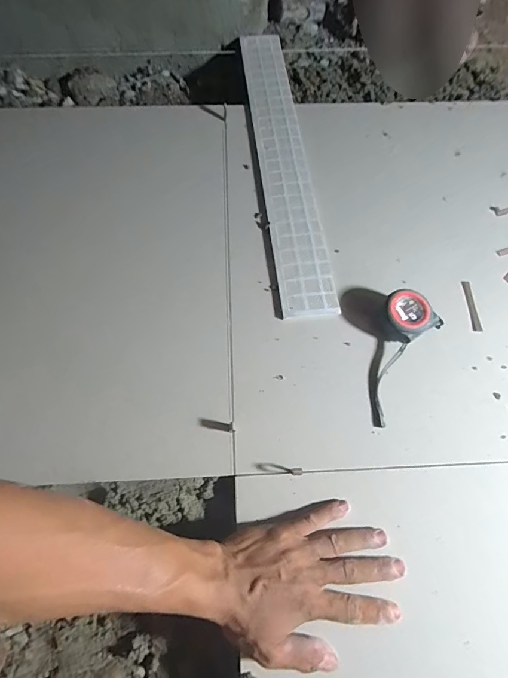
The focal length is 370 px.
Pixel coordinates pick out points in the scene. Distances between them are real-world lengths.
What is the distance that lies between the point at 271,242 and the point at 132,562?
399 millimetres

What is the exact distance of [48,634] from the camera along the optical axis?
0.40 metres

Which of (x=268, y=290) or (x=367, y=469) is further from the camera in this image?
(x=268, y=290)

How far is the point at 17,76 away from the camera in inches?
27.90

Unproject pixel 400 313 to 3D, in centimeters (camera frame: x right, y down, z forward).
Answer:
(17.5, -3.0, 44.7)

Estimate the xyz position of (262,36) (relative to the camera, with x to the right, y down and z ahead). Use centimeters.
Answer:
(1.5, -53.9, 66.7)

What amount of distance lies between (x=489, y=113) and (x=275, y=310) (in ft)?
1.71

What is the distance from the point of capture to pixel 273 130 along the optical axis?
0.59 m

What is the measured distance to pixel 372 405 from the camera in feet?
1.44

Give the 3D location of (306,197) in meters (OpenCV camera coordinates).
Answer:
(0.076, -0.205, 0.540)

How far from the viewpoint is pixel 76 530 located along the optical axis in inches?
10.24

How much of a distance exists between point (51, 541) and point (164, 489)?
0.554 feet

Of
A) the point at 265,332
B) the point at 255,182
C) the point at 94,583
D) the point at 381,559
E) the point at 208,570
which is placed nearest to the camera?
the point at 94,583

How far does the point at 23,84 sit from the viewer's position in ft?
2.37

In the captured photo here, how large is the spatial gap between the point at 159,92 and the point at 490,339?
73.0 centimetres

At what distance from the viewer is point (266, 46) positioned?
658 mm

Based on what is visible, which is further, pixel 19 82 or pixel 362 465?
pixel 19 82

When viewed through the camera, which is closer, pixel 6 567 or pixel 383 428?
pixel 6 567

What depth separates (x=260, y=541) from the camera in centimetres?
36.3

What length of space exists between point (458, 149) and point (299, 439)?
51.2cm

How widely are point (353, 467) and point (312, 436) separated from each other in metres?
0.06

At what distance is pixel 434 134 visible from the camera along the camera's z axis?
593 millimetres

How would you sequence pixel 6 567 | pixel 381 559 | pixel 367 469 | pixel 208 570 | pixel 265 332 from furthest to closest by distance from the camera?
pixel 265 332, pixel 367 469, pixel 381 559, pixel 208 570, pixel 6 567
